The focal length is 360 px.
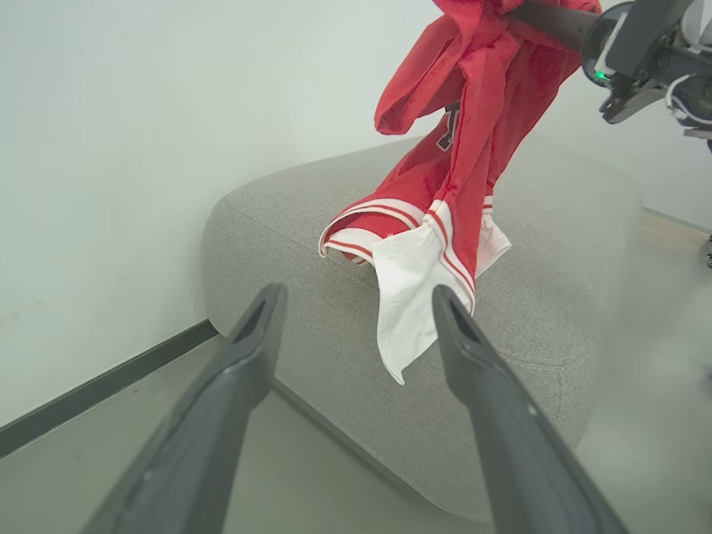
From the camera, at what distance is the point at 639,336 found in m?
0.899

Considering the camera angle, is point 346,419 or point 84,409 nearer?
point 346,419

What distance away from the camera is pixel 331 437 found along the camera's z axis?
1.930 feet

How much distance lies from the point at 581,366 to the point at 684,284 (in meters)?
1.176

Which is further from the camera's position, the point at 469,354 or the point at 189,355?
the point at 189,355

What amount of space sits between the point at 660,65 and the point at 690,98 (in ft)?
0.093

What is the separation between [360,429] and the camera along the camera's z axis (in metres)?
0.451

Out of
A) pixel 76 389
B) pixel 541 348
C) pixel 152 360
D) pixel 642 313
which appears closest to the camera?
pixel 541 348

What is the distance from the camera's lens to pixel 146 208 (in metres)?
0.526

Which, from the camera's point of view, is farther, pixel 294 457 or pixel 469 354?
pixel 294 457

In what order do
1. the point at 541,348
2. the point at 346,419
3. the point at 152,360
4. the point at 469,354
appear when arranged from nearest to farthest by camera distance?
the point at 469,354 < the point at 541,348 < the point at 346,419 < the point at 152,360

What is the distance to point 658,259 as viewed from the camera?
1284 millimetres

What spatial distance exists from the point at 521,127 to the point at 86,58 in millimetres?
473

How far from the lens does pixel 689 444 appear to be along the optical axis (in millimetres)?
639

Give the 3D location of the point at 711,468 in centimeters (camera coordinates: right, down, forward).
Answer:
(64.4, 36.3, 60.0)

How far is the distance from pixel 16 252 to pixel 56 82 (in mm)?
204

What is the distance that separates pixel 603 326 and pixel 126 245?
2.100 ft

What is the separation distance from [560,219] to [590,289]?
0.510 feet

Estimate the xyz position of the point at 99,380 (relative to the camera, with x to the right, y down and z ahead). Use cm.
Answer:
(-41.9, 18.4, 56.6)

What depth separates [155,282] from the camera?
0.586 m

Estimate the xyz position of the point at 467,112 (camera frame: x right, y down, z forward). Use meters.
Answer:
(0.079, -0.109, 0.256)

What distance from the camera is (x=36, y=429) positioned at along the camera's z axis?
50.7 centimetres

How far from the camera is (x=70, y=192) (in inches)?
17.36
